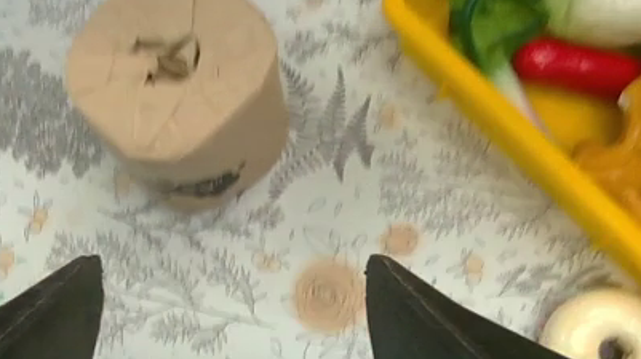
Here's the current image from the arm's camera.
Q: Cutting the print down the middle and keeping only the right piece, would you still have most of the tan-wrapped roll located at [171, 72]?
A: no
Q: Using clock directions with 12 straight ahead, is the tan-wrapped roll nearer 3 o'clock or 9 o'clock for someone in front of the camera facing it?
A: 3 o'clock
